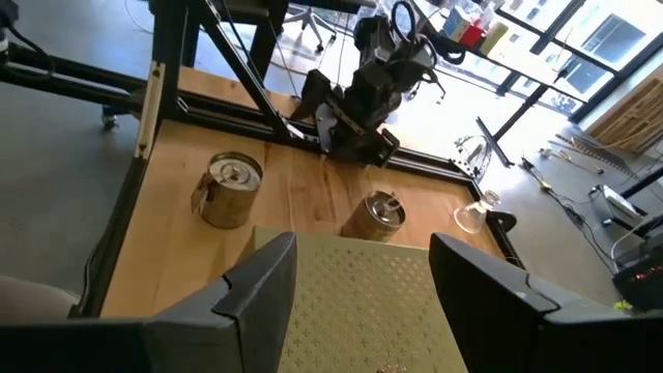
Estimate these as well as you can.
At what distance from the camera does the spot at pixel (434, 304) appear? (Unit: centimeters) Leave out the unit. 36.5
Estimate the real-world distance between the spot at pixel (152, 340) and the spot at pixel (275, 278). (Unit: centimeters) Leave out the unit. 4.3
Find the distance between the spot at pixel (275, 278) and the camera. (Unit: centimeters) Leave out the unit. 7.8
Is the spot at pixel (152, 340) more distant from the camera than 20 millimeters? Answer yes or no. yes
